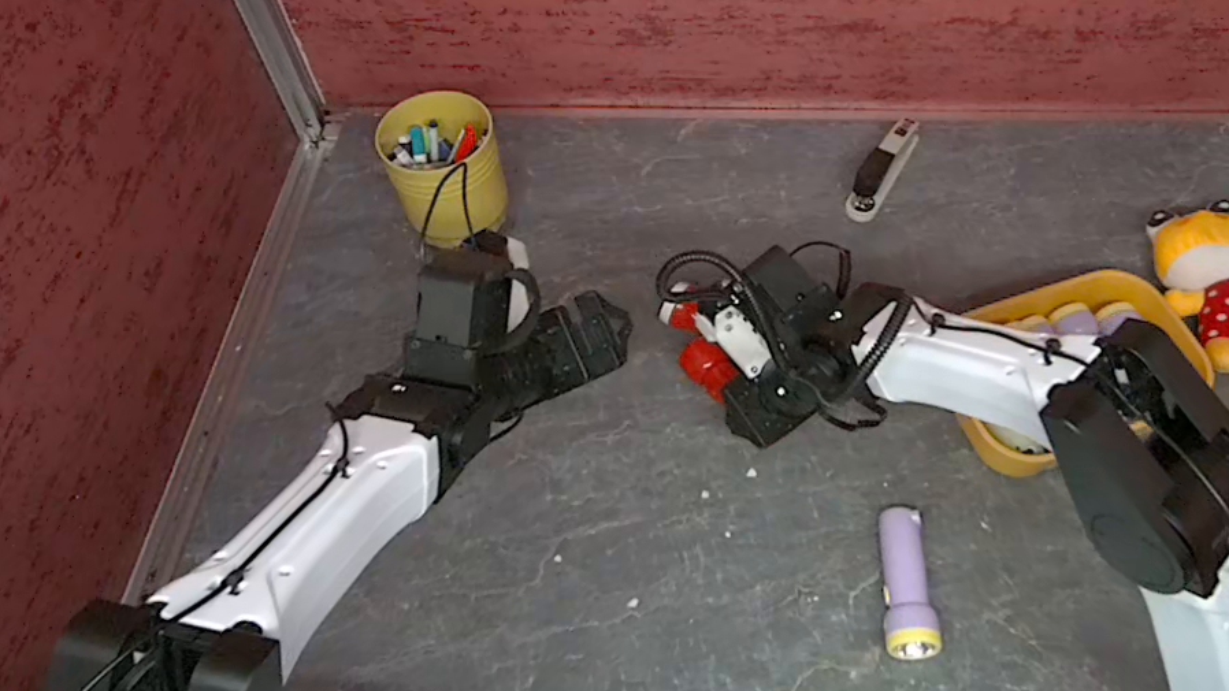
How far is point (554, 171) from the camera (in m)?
1.181
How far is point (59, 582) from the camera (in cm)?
81.9
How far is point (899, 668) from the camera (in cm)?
83.1
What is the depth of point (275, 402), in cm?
98.1
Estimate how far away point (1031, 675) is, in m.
0.829
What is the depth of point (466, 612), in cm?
85.8
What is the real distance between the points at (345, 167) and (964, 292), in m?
0.734
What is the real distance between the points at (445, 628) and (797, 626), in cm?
30.1
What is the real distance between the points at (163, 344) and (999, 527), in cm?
82.1
